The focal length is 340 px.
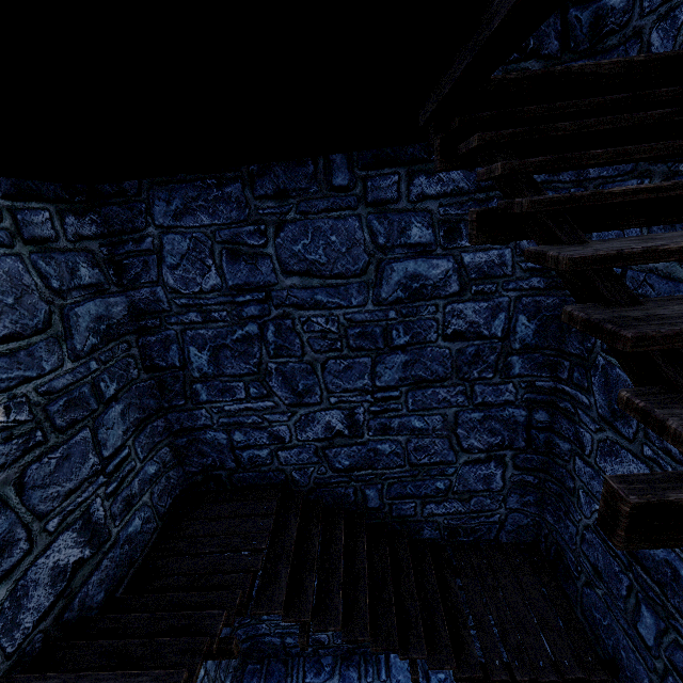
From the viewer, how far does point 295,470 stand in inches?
223

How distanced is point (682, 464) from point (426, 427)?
285 centimetres

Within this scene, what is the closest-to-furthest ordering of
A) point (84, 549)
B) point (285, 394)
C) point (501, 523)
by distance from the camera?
point (84, 549)
point (285, 394)
point (501, 523)

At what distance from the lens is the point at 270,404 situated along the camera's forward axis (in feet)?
17.3

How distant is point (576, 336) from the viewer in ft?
14.5

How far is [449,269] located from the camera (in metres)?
4.48

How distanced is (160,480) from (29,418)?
7.67 ft

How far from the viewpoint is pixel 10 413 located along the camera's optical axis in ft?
10.1

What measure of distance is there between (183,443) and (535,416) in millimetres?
5485

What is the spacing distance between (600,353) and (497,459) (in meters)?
2.32

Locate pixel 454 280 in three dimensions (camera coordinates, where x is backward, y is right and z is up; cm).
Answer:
(-453, 149, 81)

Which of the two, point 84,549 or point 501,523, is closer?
point 84,549

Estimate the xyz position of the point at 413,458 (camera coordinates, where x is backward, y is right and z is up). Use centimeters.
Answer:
(-552, 116, -189)

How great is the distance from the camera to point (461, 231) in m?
4.32

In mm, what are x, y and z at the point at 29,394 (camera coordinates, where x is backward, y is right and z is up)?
(-3271, -2990, -506)

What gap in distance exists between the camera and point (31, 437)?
3254 mm

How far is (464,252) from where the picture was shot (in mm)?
4406

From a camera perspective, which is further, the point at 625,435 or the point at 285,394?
the point at 285,394

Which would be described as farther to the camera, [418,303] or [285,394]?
[285,394]

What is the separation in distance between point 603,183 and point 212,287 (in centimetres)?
482

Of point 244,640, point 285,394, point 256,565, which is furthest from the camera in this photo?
point 244,640

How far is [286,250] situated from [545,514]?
5826 millimetres

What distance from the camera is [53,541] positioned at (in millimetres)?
3379
